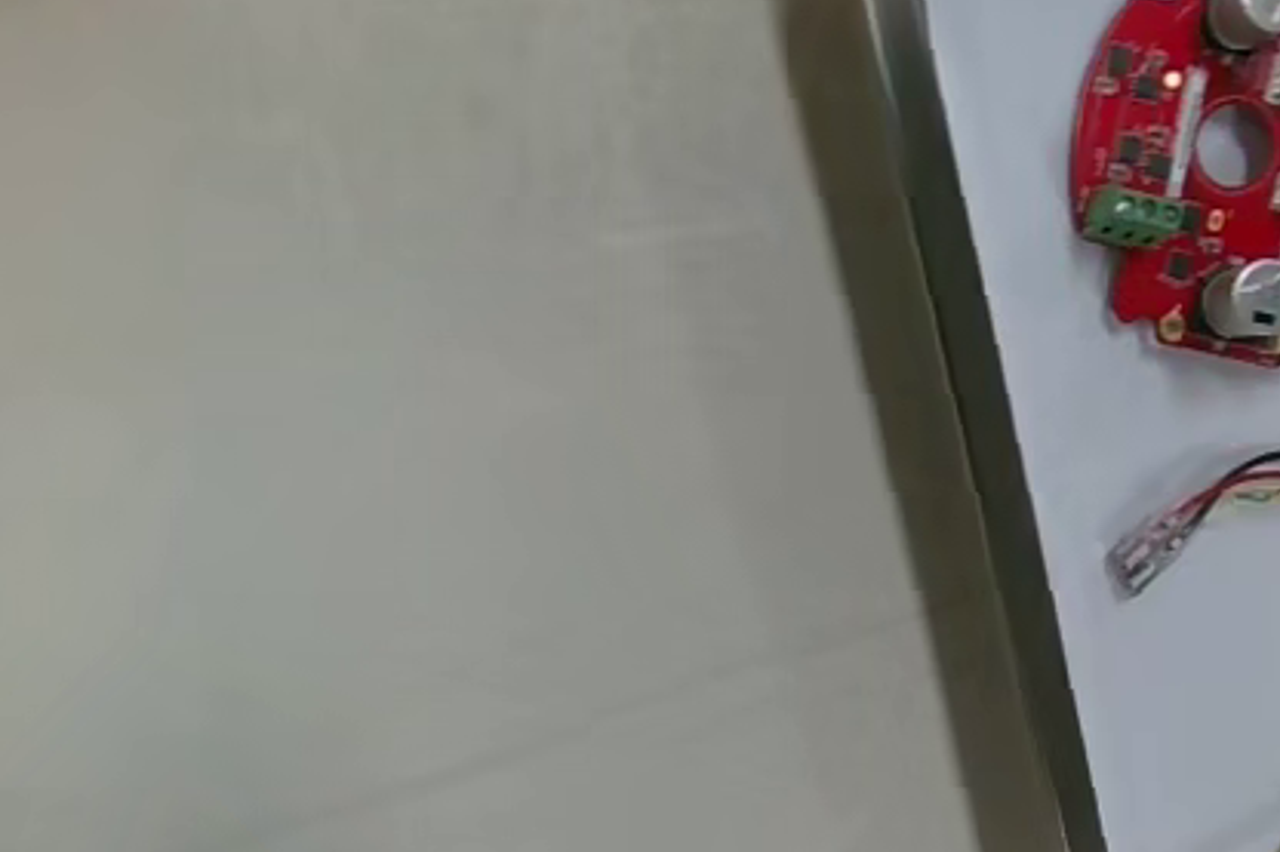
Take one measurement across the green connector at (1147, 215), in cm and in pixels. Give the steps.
Actual size ≈ 2.1 cm
Endpoints: (1087, 215), (1183, 215)
Size in pixels = 1183 - 1087 = 96 px
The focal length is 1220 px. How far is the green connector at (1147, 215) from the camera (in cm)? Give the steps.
Distance = focal length * actual size / size in pixels = 1220 * 2.1 / 96 = 26.7 cm
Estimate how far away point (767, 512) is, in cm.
26.8
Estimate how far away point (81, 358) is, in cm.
22.6
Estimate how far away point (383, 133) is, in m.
0.23
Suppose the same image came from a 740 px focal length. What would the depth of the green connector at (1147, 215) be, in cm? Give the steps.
Distance = focal length * actual size / size in pixels = 740 * 2.1 / 96 = 16.2 cm
